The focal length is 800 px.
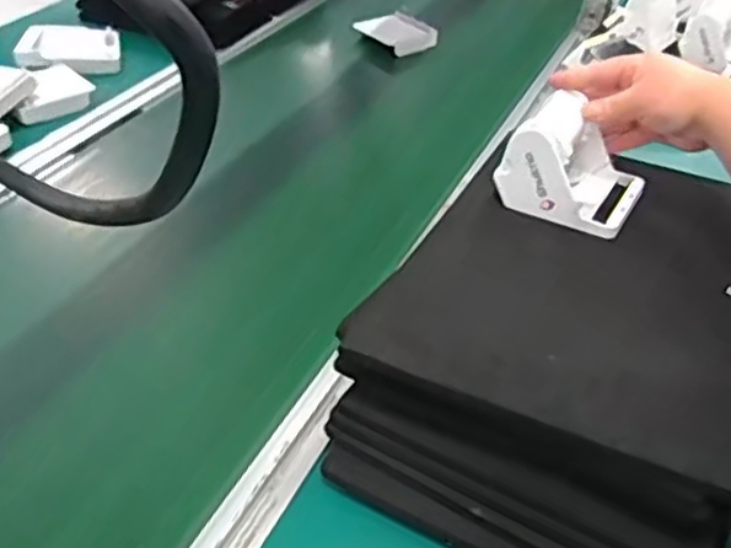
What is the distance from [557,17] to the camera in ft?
4.435

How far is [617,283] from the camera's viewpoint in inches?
22.88

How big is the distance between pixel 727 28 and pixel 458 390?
0.894 m

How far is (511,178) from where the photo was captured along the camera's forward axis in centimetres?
64.0

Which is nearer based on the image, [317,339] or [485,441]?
[485,441]

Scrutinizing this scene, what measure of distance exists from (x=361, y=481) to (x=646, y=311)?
228mm

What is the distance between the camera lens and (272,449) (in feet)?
1.897

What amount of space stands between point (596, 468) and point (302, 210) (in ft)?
1.863

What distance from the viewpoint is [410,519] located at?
1.709 ft

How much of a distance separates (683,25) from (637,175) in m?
0.699

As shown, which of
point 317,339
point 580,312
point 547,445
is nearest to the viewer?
point 547,445

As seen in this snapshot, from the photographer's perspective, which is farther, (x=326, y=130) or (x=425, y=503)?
(x=326, y=130)

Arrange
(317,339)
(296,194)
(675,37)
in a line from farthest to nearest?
(675,37) > (296,194) > (317,339)

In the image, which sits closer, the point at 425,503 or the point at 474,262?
the point at 425,503

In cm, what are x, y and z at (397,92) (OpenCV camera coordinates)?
(4.6, -25.9, 114.6)

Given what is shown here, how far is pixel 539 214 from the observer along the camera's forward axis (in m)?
0.644

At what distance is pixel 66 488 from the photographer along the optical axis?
0.611 metres

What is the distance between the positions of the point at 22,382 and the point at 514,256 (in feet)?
1.346

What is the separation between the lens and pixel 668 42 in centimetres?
114.2

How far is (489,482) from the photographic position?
51.1cm

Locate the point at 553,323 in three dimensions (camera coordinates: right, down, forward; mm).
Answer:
(126, 33, 535)

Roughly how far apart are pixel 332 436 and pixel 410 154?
0.620m

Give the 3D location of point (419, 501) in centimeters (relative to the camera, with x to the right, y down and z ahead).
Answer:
(3.5, 14.9, 52.2)
